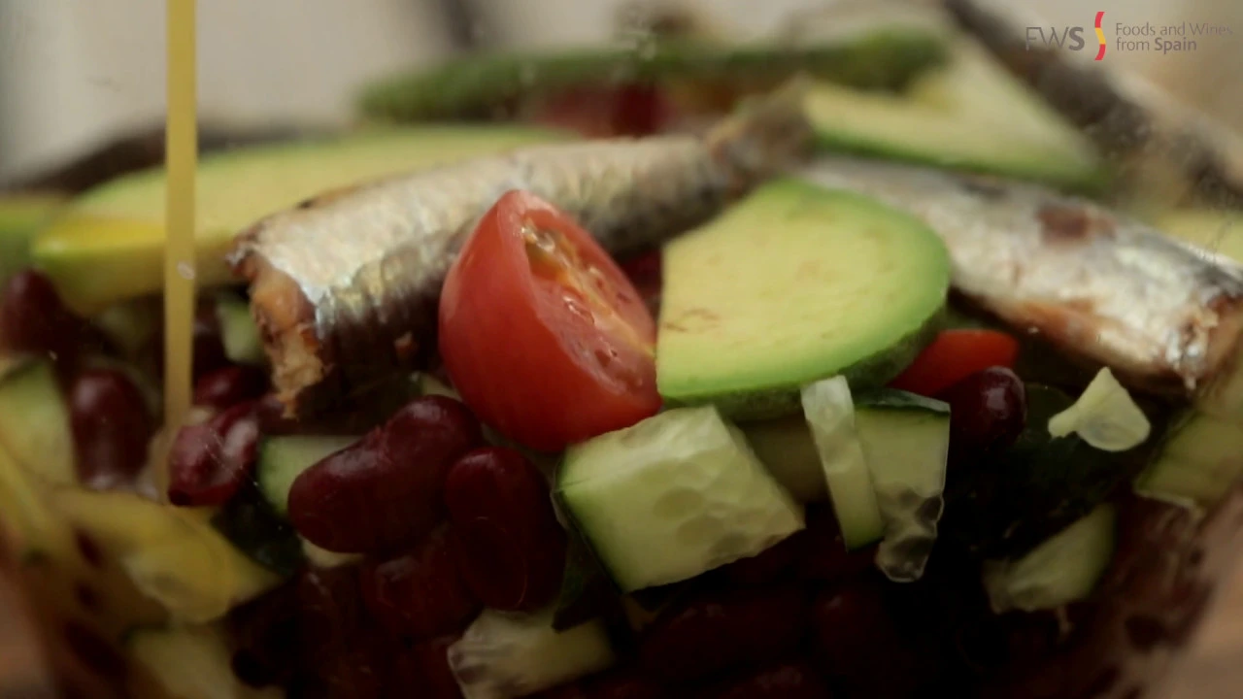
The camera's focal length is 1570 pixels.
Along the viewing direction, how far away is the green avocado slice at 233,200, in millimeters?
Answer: 187 millimeters
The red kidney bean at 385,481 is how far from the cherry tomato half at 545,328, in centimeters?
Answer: 2.2 centimeters
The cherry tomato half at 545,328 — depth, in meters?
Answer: 0.149 meters
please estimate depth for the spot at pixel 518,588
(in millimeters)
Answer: 155 millimeters
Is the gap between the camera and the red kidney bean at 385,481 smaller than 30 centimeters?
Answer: yes
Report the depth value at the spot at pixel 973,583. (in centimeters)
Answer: 16.3 centimeters
